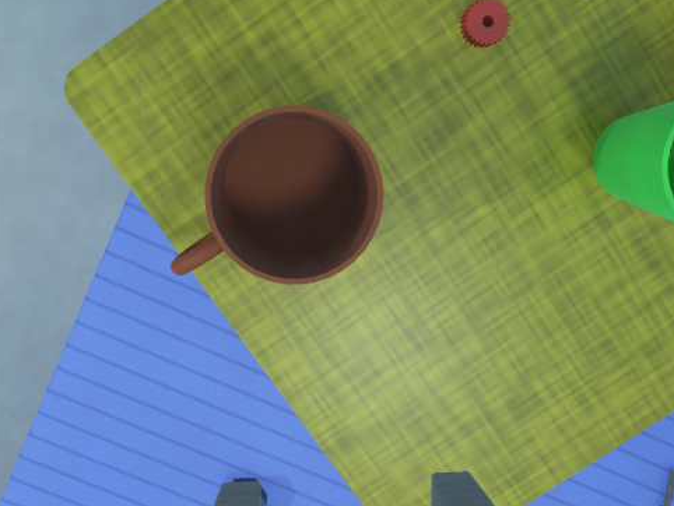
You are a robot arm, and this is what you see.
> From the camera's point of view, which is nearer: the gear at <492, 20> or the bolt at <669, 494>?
gear
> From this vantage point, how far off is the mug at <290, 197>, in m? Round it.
0.43
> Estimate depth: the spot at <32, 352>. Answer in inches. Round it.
49
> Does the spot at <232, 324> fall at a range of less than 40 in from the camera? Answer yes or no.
yes
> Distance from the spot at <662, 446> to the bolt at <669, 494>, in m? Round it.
0.03
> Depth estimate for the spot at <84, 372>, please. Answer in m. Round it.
0.45
